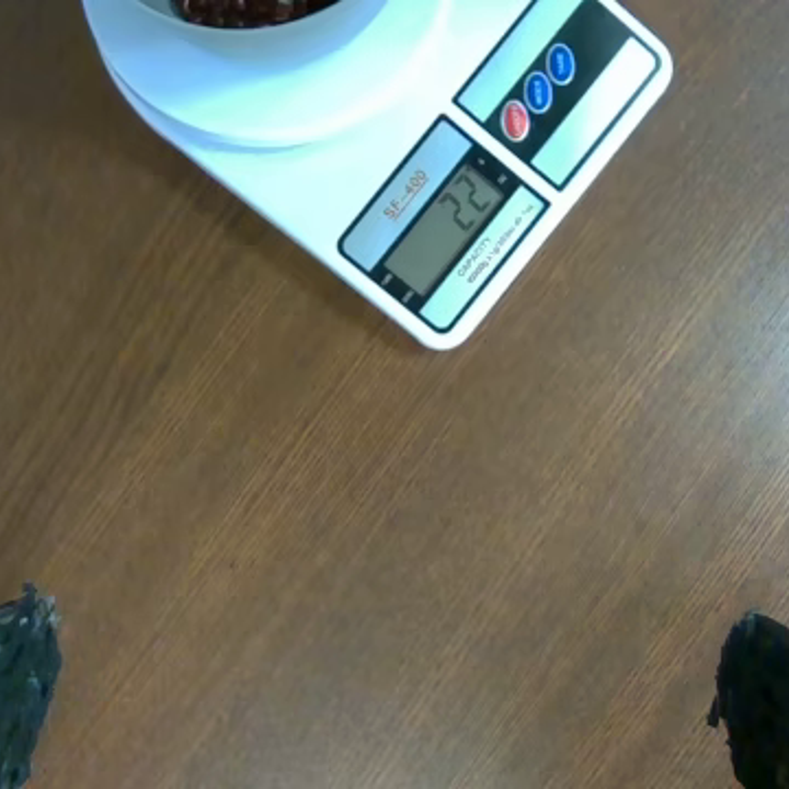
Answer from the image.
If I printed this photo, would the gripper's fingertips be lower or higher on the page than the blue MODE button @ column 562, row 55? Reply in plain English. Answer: In the photo, the gripper's fingertips appear lower than the blue MODE button @ column 562, row 55.
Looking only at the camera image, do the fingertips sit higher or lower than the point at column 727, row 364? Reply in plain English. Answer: In the camera image, the fingertips appear lower than the point at column 727, row 364.
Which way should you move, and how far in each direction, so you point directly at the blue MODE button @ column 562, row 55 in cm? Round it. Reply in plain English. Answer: In the plane normal to the approach direction, the tool must move to align with the blue MODE button @ column 562, row 55 by 6 cm right and 7 cm up.
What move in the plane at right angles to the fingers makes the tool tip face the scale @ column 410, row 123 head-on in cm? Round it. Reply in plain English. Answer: Before approaching the scale, the arm must first move 0 cm right and 5 cm up.
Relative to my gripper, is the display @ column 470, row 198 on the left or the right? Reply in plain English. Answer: Relative to the end effector, the display @ column 470, row 198 falls on the right.
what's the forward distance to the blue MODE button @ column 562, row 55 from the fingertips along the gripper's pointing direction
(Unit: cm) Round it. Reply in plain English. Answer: The approach-axis offset between the TCP and the blue MODE button @ column 562, row 55 is 24 cm.
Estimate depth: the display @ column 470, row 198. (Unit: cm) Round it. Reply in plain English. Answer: From the viewpoint of this photo, the display @ column 470, row 198 is 28 cm away.
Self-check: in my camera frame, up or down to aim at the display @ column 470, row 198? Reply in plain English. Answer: Pointing the TCP at the display @ column 470, row 198 means moving it in the image up.
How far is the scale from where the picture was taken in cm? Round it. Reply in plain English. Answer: The camera sees the scale at a depth of 28 cm.
